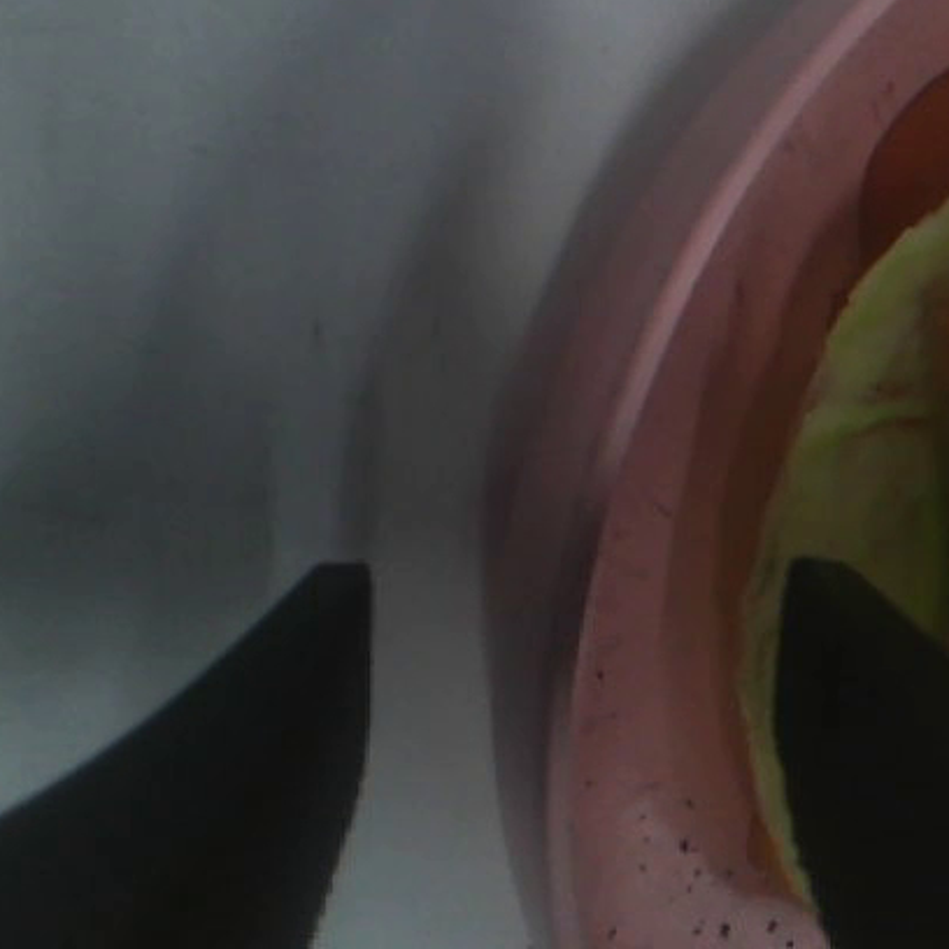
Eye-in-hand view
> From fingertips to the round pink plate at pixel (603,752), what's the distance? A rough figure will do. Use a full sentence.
Measured from the fingertips, the round pink plate at pixel (603,752) is 0.05 m away.
